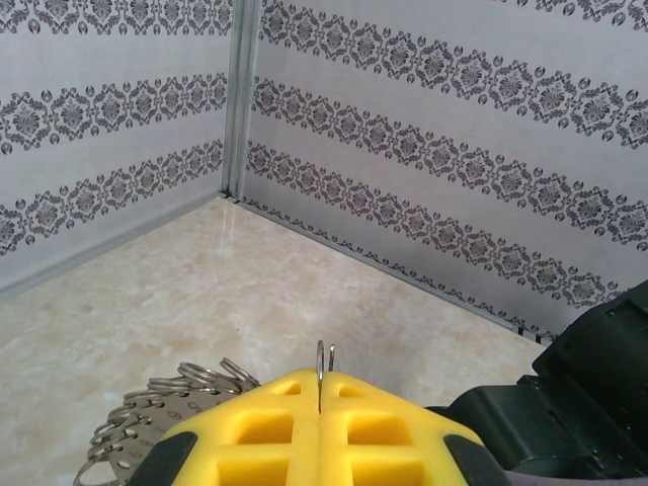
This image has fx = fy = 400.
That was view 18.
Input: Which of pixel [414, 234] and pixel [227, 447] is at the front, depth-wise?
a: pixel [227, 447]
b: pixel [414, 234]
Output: a
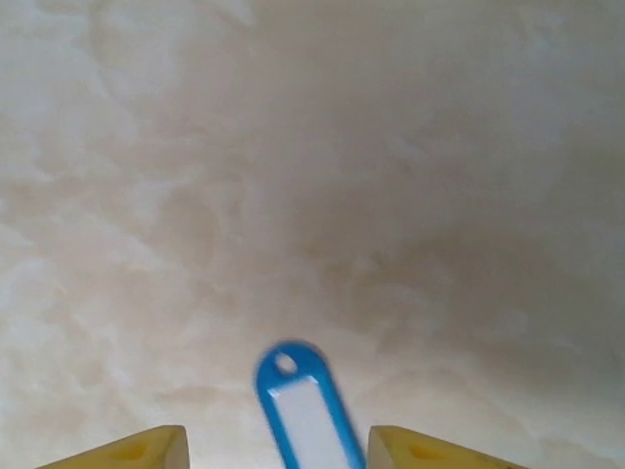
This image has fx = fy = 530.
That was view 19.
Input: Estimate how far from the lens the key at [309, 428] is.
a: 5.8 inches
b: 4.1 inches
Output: a
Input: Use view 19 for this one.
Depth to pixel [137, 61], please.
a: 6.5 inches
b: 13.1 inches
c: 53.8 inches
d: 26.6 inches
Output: a
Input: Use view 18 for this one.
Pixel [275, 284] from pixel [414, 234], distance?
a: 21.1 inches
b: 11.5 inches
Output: b
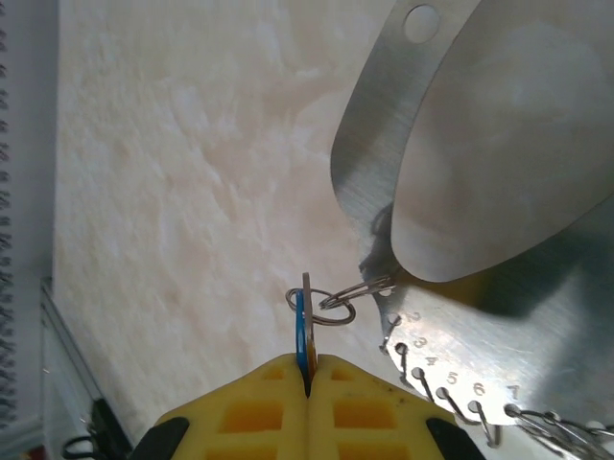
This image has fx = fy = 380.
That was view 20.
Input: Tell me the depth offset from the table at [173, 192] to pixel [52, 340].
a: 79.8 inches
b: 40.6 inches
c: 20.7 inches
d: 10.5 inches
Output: d
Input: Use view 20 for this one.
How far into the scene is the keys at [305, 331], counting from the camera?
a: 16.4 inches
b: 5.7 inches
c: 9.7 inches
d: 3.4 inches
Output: d
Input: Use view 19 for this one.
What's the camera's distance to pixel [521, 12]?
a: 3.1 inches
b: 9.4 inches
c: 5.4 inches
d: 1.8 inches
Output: c
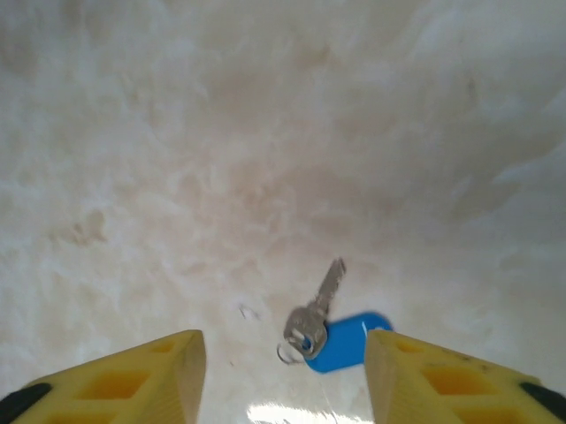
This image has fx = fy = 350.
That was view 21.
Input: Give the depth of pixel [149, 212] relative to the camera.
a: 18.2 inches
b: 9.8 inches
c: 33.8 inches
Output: b
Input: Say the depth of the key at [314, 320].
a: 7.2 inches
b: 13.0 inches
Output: a
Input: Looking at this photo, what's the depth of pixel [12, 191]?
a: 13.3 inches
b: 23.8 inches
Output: a
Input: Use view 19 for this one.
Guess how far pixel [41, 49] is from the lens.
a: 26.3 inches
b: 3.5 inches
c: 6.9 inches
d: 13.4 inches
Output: c
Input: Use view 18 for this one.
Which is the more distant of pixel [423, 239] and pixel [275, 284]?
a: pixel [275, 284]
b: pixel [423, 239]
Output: b
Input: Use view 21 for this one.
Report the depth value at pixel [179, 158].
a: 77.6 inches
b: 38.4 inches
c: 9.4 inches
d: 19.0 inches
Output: c
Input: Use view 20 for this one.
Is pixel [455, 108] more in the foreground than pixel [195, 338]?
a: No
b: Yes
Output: b
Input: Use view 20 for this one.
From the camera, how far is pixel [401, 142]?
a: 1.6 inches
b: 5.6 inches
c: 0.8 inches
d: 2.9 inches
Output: b
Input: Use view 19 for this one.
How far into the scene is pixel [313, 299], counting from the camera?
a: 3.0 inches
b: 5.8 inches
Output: b
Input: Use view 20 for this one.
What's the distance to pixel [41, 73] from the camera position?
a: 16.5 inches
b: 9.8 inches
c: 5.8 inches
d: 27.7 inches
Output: a
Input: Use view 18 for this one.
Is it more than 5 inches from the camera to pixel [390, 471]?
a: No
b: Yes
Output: a
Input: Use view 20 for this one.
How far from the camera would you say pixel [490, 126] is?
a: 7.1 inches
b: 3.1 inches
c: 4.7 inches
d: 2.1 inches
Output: c
